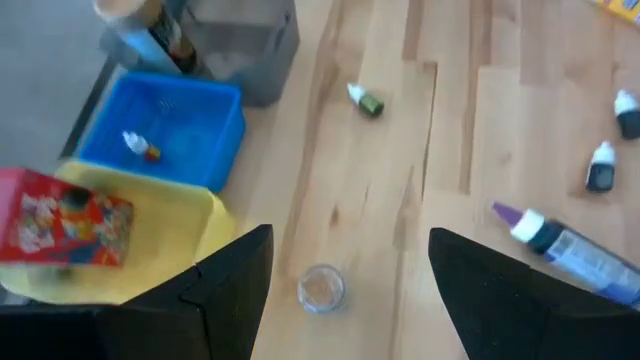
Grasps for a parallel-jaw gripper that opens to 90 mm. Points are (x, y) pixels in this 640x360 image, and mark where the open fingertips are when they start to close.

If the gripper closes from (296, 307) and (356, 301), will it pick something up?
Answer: Yes

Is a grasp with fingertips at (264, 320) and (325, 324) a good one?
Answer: No

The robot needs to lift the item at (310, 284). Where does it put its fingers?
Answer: [[320, 324], [329, 256]]

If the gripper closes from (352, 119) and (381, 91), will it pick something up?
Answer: Yes

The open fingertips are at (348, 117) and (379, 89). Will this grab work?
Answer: Yes

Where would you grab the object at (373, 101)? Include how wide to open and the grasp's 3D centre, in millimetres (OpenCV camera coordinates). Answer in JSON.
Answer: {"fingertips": [[352, 113], [374, 91]], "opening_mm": 37, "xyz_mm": [46, -90, 364]}

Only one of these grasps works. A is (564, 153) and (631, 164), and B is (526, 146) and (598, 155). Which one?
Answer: A

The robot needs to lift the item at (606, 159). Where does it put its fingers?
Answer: [[573, 162], [619, 174]]

